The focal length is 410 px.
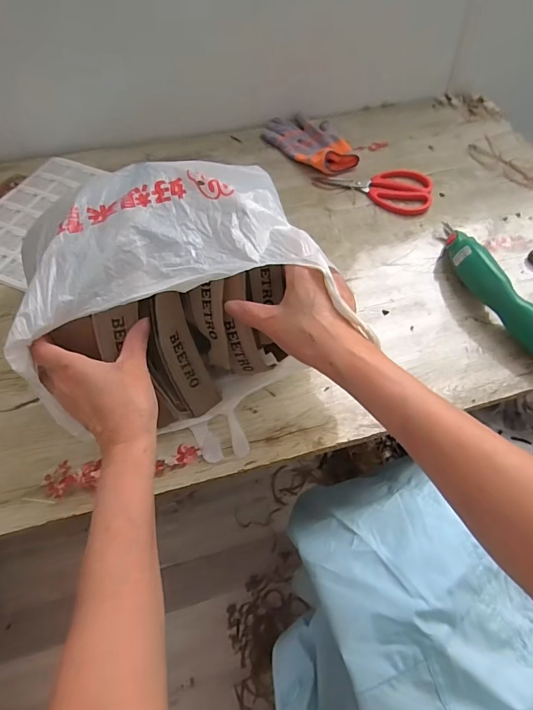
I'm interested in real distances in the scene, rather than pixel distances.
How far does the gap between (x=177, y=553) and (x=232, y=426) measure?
22.15 inches

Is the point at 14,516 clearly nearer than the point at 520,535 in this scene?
No

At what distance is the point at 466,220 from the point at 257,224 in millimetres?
420

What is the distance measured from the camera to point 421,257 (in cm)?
58.5

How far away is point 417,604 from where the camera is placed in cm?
35.0

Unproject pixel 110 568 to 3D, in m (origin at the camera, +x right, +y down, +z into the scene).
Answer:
(-0.104, 0.143, 0.272)

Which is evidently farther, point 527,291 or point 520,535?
point 527,291

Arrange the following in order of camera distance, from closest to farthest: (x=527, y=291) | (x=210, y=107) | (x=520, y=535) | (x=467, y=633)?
(x=520, y=535) < (x=467, y=633) < (x=527, y=291) < (x=210, y=107)

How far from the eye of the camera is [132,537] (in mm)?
283

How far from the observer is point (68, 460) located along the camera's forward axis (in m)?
0.41

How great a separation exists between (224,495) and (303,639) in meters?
0.55

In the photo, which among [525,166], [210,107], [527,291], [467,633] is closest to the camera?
[467,633]

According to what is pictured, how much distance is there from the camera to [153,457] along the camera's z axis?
317 millimetres

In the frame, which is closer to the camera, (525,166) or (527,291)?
(527,291)

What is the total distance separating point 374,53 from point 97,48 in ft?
1.57

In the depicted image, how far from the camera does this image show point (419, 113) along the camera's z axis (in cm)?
79.7

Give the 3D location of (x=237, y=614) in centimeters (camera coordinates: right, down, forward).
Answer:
(-5.8, 51.5, 80.5)

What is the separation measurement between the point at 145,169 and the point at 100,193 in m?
0.05

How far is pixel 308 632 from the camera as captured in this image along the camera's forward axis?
41.5 cm

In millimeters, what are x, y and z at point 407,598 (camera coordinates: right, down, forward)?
(123, 213, 354)

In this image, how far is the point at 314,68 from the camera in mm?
729

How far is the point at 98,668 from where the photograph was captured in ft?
0.81

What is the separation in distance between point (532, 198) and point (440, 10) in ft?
1.19
